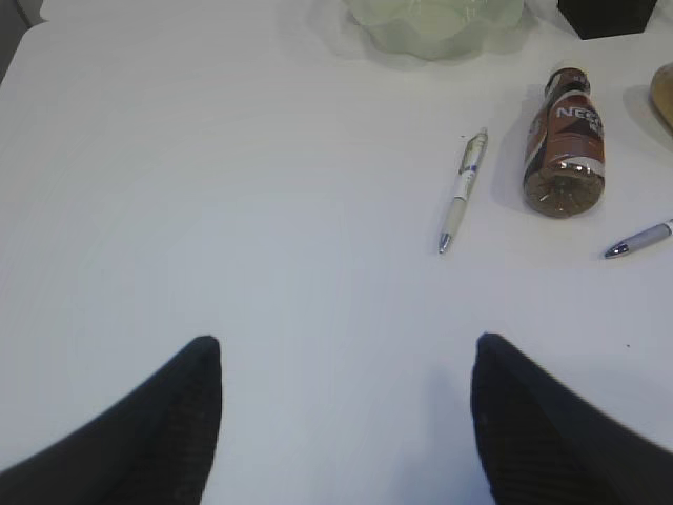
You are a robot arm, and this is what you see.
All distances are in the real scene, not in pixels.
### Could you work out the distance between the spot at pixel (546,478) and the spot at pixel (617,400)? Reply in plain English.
The spot at pixel (546,478) and the spot at pixel (617,400) sit about 29.3cm from each other.

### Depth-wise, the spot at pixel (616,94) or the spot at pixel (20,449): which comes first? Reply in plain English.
When the spot at pixel (616,94) and the spot at pixel (20,449) are compared by distance to the camera, the closer is the spot at pixel (20,449).

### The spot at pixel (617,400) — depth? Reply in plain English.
The spot at pixel (617,400) has a depth from the camera of 32.9cm.

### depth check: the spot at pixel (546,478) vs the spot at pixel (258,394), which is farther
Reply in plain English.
Seen from the camera, of the spot at pixel (546,478) and the spot at pixel (258,394) the further one is the spot at pixel (258,394).

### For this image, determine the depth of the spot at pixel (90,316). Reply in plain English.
From the viewpoint of this photo, the spot at pixel (90,316) is 38.4cm away.

